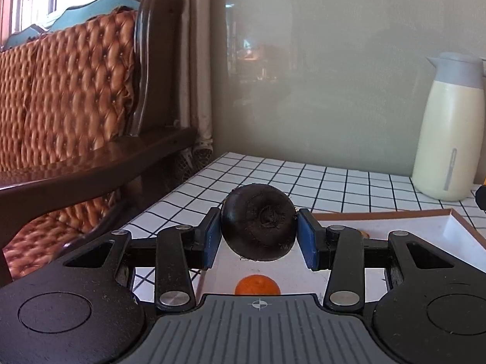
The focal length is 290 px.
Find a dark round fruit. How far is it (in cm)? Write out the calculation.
Location: (259, 222)
Opposite edges: (258, 183), (259, 261)
Apparent size = √((259 - 258)² + (261 - 183)²) = 78 px
Actual size ≈ 3.8 cm
Depth = focal length · actual size / apparent size = 290 · 3.8 / 78 = 14.1 cm
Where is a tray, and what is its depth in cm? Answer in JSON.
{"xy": [299, 279], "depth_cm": 29.2}
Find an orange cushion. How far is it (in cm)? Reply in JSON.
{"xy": [51, 95], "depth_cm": 64.0}
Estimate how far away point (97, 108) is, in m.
0.569
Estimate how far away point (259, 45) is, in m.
0.654
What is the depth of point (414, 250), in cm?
8.2
